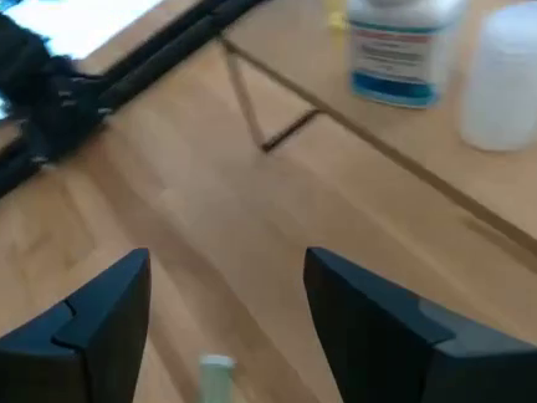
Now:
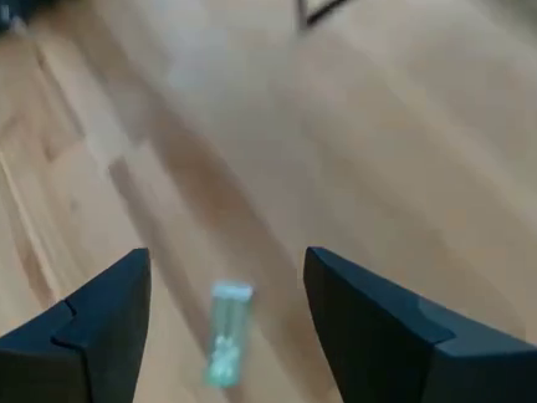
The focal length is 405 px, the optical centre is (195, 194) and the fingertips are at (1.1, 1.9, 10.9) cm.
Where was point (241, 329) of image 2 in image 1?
[226, 394]
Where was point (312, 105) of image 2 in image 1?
[275, 210]
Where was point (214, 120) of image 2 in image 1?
[202, 228]
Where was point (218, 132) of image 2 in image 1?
[203, 236]
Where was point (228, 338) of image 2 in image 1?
[214, 402]
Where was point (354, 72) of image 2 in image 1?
[304, 184]
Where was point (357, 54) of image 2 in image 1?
[304, 170]
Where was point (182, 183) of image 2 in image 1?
[175, 276]
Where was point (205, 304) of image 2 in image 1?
[194, 375]
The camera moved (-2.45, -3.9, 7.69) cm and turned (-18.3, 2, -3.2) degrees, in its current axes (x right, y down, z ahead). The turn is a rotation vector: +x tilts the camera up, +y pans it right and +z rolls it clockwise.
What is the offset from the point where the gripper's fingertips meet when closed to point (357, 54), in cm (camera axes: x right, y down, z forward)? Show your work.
Same point in image 1: (304, 170)
Lens distortion: small
With the camera's turn undone = (304, 170) rotated by (18.3, -2, 3.2) degrees = (301, 40)
Disparity in x = 301 - 357 = -56 px
Pixels from centre = 301 - 195 = 106 px
Depth = (focal length * move right - pixels from centre * move ahead) / disparity = (405 * (-2.45) - 106 * 7.69) / (-56) = (-992.25 - 815.14) / (-56) = -1807.39 / (-56) = 32.3 cm
Right of the camera ~ 13.0 cm
Down from the camera ~ -11.3 cm
From the fingertips = (right, down, depth) - fingertips = (13.0, -11.3, 32.3) - (1.1, 1.9, 10.9) = (11.9, -13.2, 21.4) cm
Between the fingers? no
